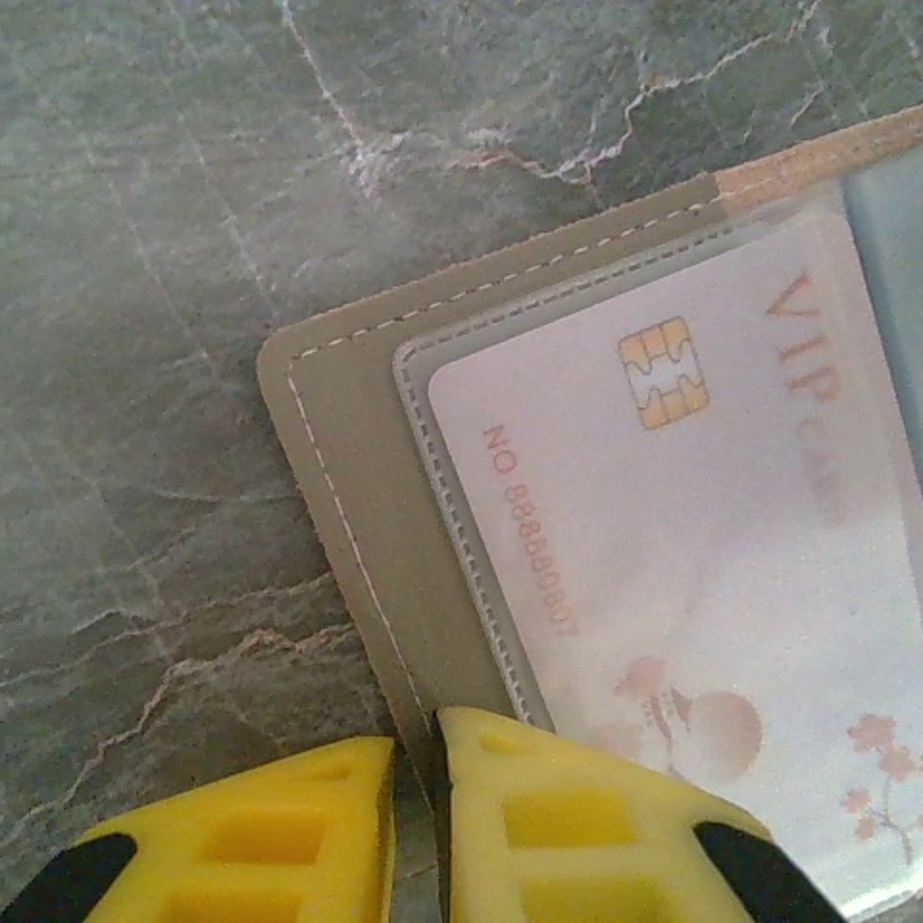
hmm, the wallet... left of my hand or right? right
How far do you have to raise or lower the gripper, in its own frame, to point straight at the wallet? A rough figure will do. 31 mm up
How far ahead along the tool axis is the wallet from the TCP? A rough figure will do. around 11 mm
